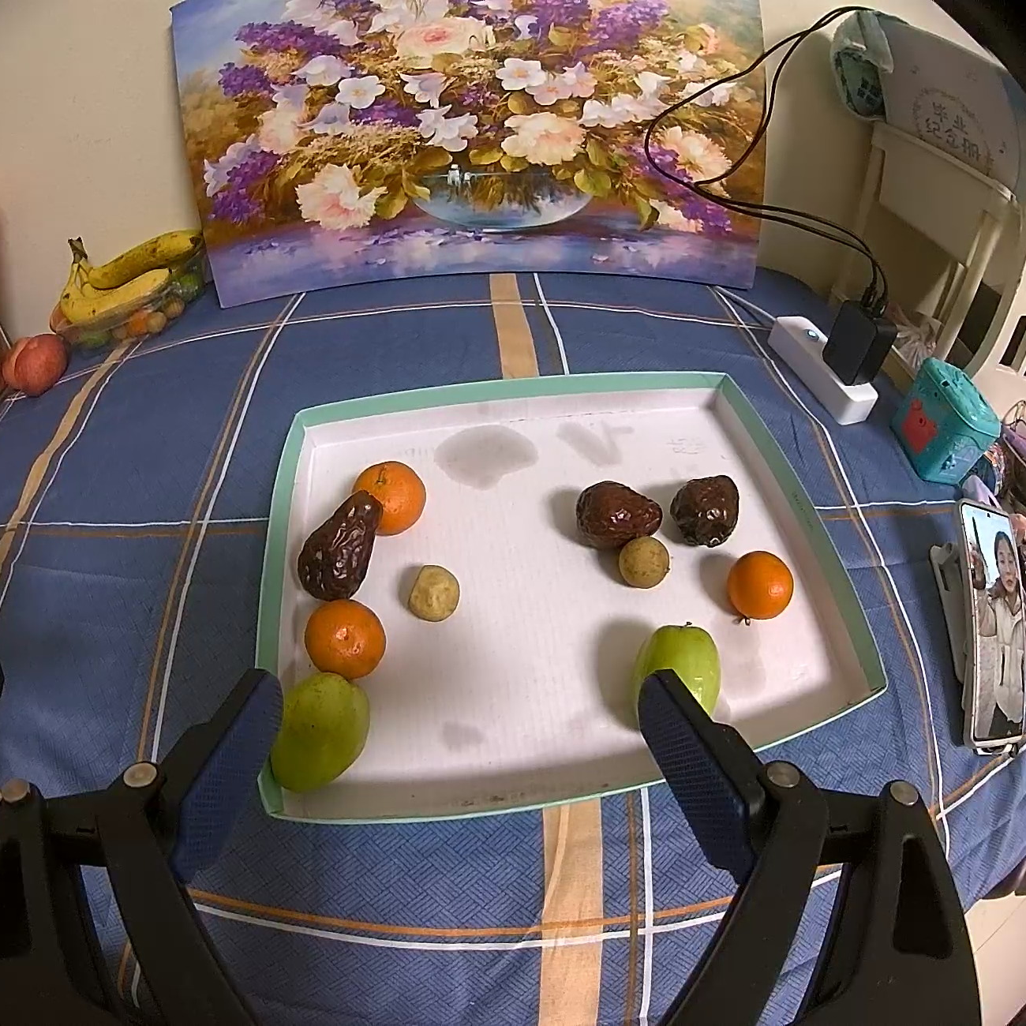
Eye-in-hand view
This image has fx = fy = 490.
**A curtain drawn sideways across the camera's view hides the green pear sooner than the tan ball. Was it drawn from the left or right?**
left

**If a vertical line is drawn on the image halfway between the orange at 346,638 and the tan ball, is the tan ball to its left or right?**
right

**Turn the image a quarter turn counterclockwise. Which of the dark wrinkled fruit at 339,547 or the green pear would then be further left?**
the dark wrinkled fruit

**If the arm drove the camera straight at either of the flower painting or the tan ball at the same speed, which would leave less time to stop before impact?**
the tan ball

